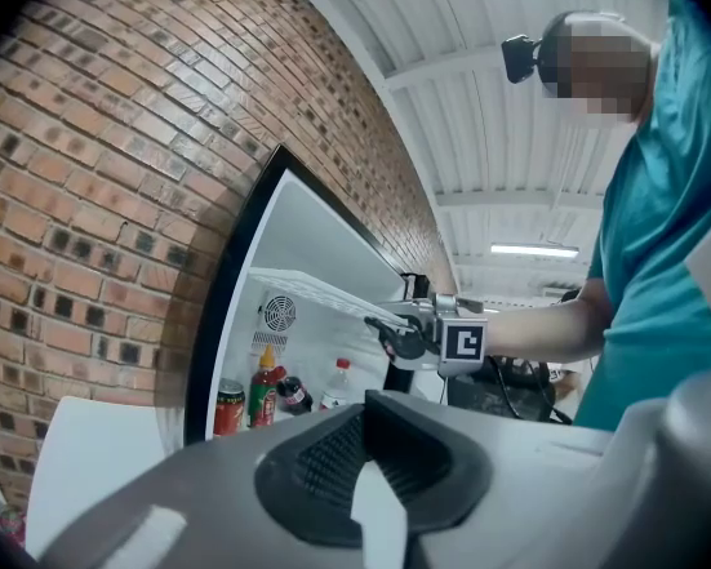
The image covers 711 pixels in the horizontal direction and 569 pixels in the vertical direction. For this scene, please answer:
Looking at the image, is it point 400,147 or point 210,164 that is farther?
point 400,147

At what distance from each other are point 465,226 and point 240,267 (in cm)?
310.0

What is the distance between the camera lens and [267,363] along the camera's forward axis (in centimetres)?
35.7

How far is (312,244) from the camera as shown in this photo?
0.340 m

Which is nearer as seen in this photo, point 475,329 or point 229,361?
point 475,329

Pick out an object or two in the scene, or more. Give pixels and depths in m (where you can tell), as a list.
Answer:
- shelf [330,297]
- red can [229,408]: 0.220 m

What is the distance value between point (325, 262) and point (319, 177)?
450mm

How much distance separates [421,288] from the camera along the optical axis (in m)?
0.457

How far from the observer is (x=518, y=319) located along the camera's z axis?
0.220 m

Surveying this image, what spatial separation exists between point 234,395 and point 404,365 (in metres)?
0.249

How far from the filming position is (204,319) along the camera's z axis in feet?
0.447

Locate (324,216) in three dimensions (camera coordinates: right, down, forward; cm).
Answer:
(-4.2, -9.4, 25.9)

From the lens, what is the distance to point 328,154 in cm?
70.2

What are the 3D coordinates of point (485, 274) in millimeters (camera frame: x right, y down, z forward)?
(2725, -256, 3649)

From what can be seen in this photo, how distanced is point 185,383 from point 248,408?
0.841ft

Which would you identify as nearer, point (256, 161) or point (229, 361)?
point (229, 361)

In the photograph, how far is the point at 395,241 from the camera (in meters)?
1.239

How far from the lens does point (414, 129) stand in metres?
1.510
